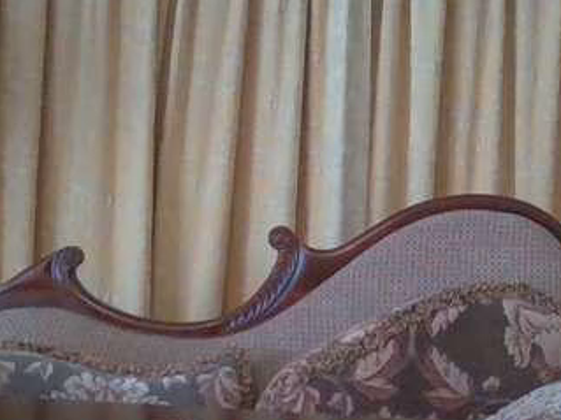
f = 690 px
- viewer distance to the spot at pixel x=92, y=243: 2.38 meters
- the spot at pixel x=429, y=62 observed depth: 2.30 meters
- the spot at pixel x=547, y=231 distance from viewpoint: 1.70 meters
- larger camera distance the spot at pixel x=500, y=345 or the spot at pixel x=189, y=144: the spot at pixel x=189, y=144
